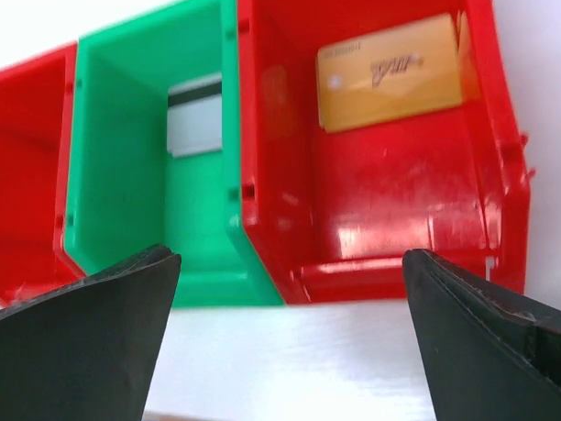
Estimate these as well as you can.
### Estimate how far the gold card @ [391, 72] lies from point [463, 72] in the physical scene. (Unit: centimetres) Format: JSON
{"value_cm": 4.9}

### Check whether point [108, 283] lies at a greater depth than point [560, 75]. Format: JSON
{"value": false}

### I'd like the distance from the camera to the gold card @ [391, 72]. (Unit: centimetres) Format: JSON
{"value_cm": 24.5}

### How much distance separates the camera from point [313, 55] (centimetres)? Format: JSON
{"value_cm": 26.8}

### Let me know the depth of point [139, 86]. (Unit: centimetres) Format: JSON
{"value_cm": 29.5}

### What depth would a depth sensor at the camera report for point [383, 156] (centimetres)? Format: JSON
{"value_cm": 24.4}

